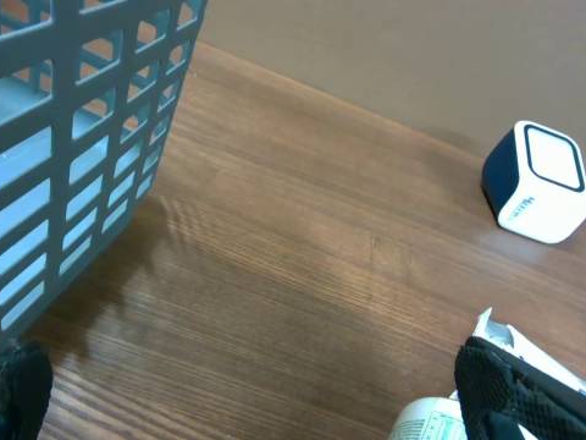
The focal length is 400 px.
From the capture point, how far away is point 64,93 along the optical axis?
0.118m

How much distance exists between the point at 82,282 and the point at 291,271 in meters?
0.152

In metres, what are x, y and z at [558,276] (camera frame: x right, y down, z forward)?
(0.284, 0.061, 0.451)

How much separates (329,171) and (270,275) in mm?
174

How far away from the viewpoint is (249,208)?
35.0 cm

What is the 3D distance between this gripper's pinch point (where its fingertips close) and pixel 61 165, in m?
0.103

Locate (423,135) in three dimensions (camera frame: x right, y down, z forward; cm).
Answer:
(18.8, -12.4, 59.8)

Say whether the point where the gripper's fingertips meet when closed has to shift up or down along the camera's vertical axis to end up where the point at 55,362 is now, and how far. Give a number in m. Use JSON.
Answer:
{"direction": "down", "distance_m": 0.044}

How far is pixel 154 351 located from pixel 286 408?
0.282 feet

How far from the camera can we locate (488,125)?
1.933 ft

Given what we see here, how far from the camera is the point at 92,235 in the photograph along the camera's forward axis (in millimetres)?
214

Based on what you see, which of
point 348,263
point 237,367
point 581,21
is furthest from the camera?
point 581,21

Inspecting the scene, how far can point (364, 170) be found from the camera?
0.468 metres

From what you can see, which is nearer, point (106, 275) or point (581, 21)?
point (106, 275)

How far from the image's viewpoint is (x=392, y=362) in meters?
0.289

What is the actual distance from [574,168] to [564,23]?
0.574 ft

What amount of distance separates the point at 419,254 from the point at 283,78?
1.079ft

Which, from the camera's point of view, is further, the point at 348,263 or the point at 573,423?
the point at 348,263

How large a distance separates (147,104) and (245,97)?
12.82 inches

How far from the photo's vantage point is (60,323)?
0.220m

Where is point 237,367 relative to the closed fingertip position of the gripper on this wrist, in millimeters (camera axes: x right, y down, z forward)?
(-25, 57, 148)

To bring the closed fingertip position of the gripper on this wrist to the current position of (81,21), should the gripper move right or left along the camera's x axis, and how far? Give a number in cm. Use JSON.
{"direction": "left", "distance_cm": 5.2}

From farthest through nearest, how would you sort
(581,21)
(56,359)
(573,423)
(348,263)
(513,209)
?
(581,21) > (513,209) > (348,263) > (56,359) > (573,423)

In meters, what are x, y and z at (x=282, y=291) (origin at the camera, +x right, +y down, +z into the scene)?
(-0.008, 0.054, 0.298)

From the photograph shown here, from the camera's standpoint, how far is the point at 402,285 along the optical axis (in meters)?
0.351

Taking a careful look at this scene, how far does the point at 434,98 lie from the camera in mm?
578

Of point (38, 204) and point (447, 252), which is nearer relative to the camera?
point (38, 204)
